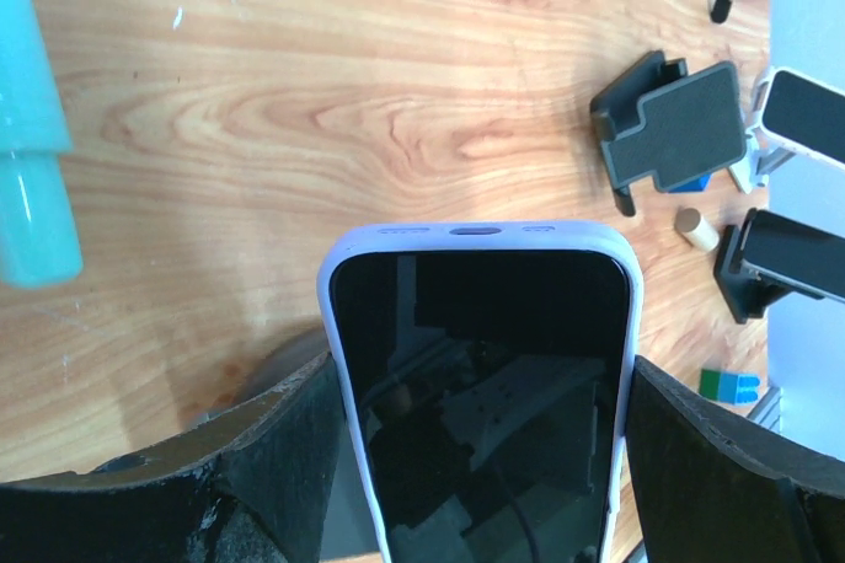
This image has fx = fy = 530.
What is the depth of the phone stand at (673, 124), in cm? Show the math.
Real span ≈ 9.4 cm
Edges: (599, 146), (737, 106)
Span in the image = √((737 - 599)² + (146 - 106)²) = 144 px
Distance = focal length × real span / span in the image = 530 × 9.4 / 144 = 34.6 cm
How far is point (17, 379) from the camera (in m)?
0.161
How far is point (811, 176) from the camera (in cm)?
69.6
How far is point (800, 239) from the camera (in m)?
0.542
